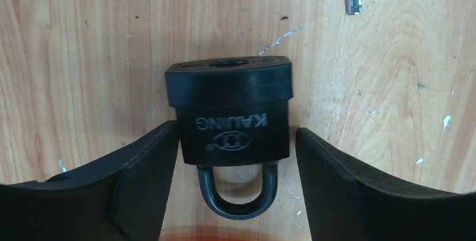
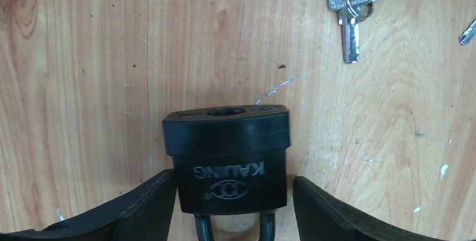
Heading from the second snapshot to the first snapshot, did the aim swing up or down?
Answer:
down
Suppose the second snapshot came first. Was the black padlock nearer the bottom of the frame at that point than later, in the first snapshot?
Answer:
yes
